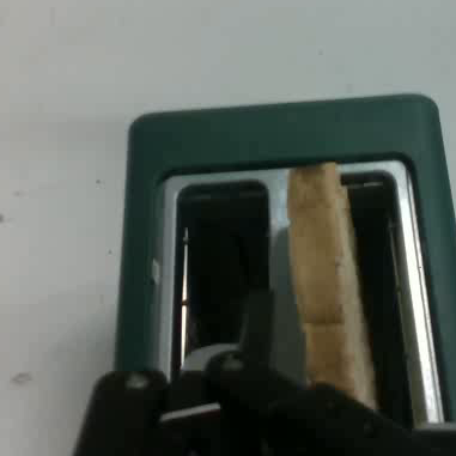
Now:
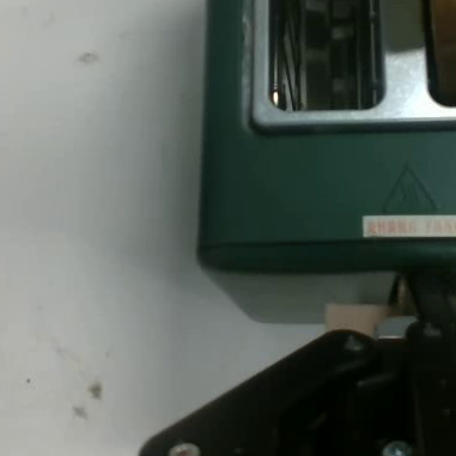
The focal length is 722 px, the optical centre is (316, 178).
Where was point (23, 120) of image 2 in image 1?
out of view
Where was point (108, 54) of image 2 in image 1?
[41, 371]
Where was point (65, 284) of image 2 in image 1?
out of view
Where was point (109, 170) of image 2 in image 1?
out of view
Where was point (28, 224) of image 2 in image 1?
out of view
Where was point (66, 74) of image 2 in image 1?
out of view
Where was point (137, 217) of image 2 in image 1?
out of view
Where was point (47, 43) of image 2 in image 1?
out of view
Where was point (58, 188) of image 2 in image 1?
out of view
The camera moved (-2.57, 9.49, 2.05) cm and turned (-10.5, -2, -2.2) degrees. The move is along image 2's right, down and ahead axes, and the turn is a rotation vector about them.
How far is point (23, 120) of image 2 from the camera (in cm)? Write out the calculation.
Same point in image 1: out of view, so can't triangulate
Depth by eye: about 39.7 cm
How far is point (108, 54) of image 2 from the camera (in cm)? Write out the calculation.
Same point in image 1: (41, 371)
Lens distortion: small
Without the rotation = (41, 371) rotated by (10.5, 2, 2.2) degrees = (73, 223)
Disparity in y = 223 - 54 = 169 px
Pixels from centre = 223 - 178 = 45 px
Depth = (focal length * move down - pixels from centre * move ahead) / disparity = (722 * 9.49 - 45 * 2.05) / 169 = (6851.78 - 92.25) / 169 = 6759.53 / 169 = 40.0 cm
